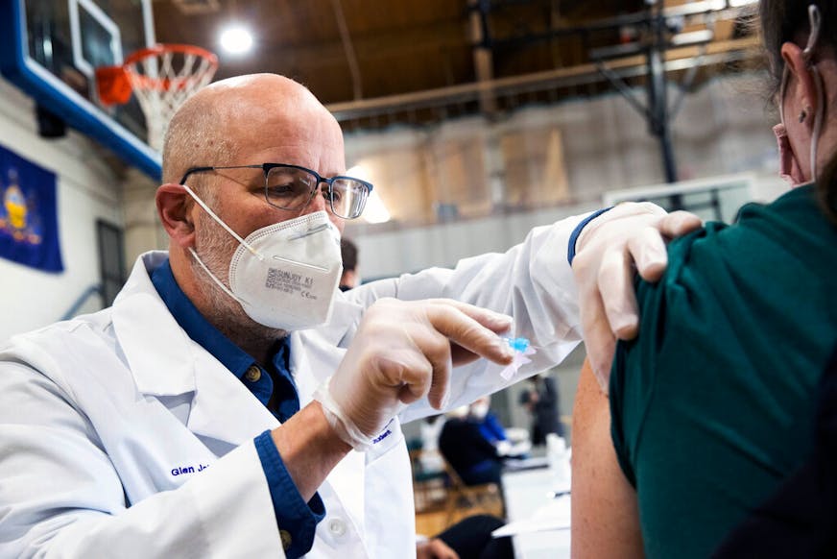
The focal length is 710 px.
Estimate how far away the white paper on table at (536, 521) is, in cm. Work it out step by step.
Edges: (493, 532), (571, 522)
True span ≈ 18.0 cm
Span in the image = √((571 - 493)² + (532 - 522)²) = 79 px
Depth = focal length × true span / span in the image = 710 × 18.0 / 79 = 161.8 cm
